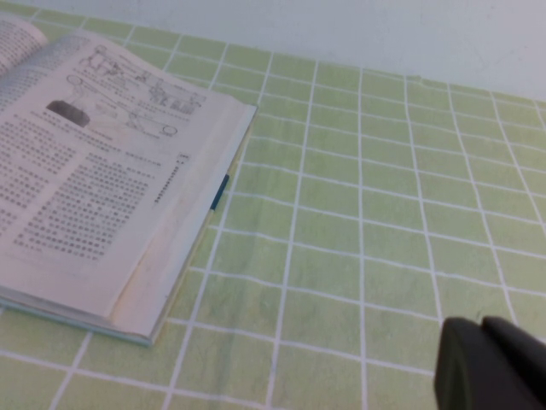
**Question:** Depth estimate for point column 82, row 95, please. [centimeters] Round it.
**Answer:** approx. 39 centimeters

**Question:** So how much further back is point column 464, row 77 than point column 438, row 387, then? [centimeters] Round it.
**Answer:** approx. 44 centimeters

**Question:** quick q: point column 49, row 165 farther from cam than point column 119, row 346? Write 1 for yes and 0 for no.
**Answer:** 1

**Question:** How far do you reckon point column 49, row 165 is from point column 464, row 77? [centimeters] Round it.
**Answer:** approx. 43 centimeters

